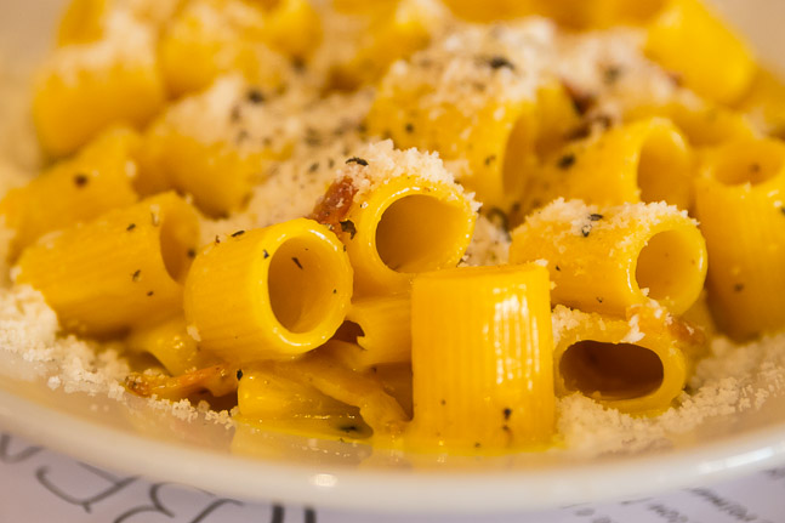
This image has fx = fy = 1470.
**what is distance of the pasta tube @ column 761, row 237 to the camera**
11.6 inches

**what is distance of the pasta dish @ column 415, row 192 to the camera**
11.1 inches

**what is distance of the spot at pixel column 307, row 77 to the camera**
13.6 inches

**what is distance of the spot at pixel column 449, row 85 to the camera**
12.2 inches

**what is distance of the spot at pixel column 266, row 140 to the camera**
12.5 inches

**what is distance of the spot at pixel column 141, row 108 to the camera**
13.5 inches

